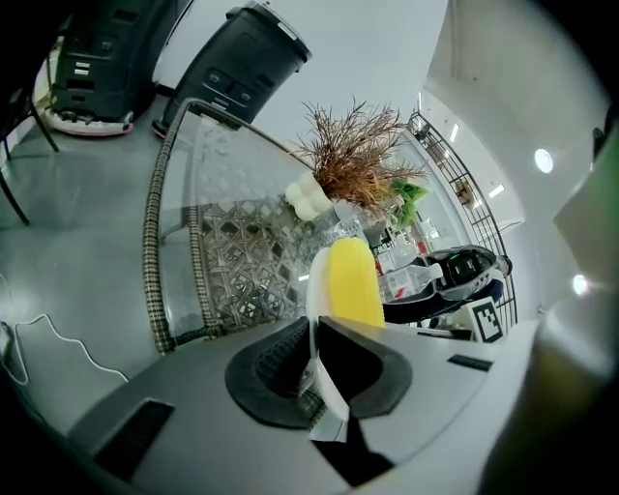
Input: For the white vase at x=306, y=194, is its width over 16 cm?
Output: no
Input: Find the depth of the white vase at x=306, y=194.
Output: Close to 28.1 cm.
